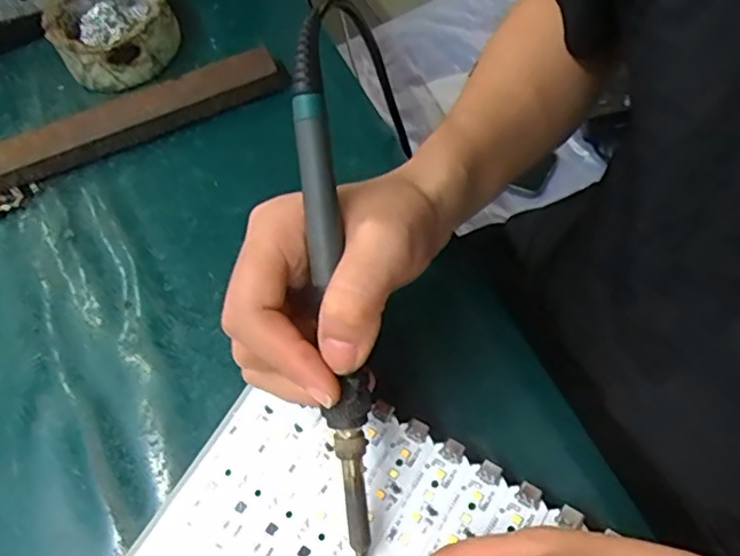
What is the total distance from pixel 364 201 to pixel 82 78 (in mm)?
302

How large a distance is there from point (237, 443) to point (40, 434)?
10.8 cm

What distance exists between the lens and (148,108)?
1.330ft

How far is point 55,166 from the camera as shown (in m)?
0.407

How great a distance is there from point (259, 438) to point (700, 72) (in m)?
0.229

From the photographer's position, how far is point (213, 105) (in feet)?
1.353

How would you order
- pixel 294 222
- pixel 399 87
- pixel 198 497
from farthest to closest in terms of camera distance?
1. pixel 399 87
2. pixel 198 497
3. pixel 294 222

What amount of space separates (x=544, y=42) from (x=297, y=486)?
0.880 feet

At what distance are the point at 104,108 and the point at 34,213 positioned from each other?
0.080m

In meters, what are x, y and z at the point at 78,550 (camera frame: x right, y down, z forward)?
(-0.130, 0.121, 0.280)

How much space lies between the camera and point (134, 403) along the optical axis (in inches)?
12.47

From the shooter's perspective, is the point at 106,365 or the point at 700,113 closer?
the point at 700,113

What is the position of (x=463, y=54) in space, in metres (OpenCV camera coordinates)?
(0.137, -0.327, 0.968)

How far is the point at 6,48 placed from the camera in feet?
1.634

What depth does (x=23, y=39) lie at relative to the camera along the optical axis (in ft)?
1.646

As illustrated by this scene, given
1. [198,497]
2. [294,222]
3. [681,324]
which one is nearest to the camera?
[294,222]

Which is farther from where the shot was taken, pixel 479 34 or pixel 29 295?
pixel 479 34

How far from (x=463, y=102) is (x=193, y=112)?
0.584 feet

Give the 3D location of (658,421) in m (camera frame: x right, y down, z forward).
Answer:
(0.160, 0.080, 0.360)

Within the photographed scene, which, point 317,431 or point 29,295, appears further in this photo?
point 29,295

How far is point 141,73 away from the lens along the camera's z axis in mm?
449

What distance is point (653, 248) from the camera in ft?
0.982

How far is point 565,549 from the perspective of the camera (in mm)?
195
